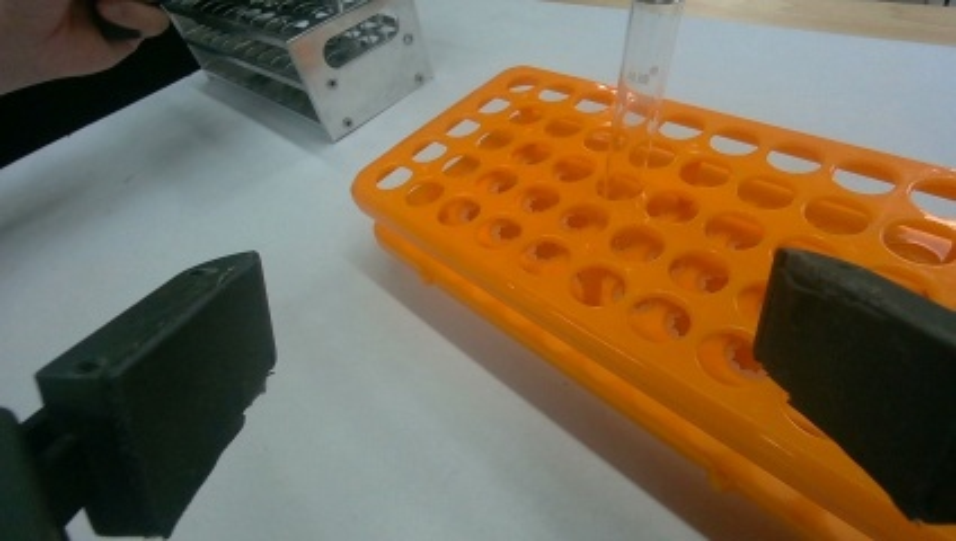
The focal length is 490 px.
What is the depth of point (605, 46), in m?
0.370
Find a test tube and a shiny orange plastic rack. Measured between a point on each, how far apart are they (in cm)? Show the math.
Test tube: pixel (661, 32), depth ~ 14.1 cm
Shiny orange plastic rack: pixel (612, 264), depth ~ 16.3 cm
Offset across the image ~ 6.8 cm
Depth offset = 16.3 - 14.1 = 2.2 cm
Total distance = sqrt(offset across the image**2 + depth offset**2) = sqrt(6.8**2 + 2.2**2) = 7.1 cm
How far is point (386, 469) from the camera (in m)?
0.182
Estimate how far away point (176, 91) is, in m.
0.482
